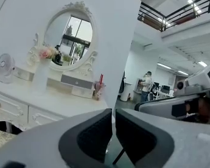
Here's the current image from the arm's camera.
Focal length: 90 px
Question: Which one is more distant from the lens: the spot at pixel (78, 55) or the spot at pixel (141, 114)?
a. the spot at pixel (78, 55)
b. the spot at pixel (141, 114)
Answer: a

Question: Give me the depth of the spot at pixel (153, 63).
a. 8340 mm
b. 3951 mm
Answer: b

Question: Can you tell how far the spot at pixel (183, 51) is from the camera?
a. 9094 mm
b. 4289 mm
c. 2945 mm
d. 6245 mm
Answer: c

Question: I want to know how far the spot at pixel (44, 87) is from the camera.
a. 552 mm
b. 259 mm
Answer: a

